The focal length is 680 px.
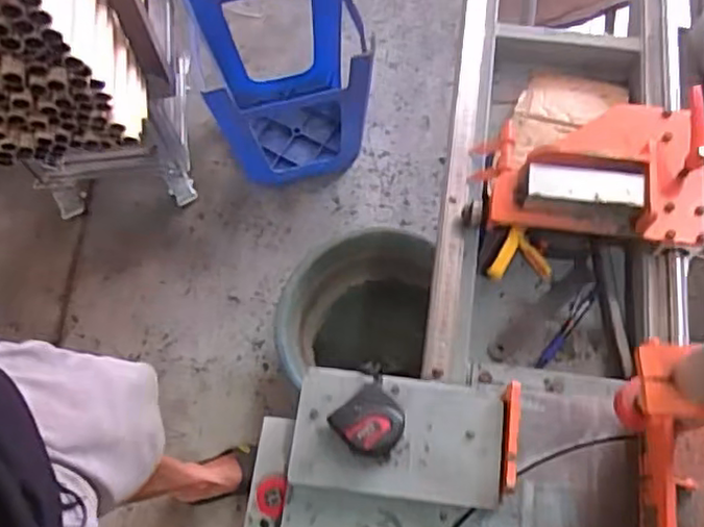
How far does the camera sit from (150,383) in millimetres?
932

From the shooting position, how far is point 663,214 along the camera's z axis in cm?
78.1

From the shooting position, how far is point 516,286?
2.853 feet

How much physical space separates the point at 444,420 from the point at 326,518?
153 millimetres

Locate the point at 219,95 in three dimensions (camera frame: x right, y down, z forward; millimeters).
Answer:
(-293, -373, 1517)

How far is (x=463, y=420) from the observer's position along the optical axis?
2.200ft

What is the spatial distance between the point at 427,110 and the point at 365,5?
0.33 meters

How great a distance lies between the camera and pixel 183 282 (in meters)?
1.51

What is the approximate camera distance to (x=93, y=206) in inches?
62.01

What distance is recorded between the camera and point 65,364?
725mm

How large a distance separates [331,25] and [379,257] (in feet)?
1.72

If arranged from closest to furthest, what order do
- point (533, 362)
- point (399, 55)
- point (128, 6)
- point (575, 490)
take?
point (575, 490) < point (533, 362) < point (128, 6) < point (399, 55)

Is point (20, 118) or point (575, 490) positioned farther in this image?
point (20, 118)

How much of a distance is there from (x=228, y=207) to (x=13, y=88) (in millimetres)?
687

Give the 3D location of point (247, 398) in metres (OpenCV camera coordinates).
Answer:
(-0.213, 0.277, 1.403)

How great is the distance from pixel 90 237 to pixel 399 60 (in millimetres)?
852

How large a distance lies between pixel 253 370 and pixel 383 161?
1.865ft

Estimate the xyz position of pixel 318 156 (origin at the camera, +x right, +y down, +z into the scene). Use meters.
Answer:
(-0.078, -0.251, 1.600)

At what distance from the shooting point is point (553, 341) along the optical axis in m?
0.83

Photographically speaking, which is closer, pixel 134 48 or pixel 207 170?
pixel 134 48

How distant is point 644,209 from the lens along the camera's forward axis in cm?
74.7

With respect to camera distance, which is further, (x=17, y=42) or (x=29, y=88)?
(x=29, y=88)

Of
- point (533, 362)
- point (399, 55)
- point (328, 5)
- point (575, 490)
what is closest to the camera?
point (575, 490)
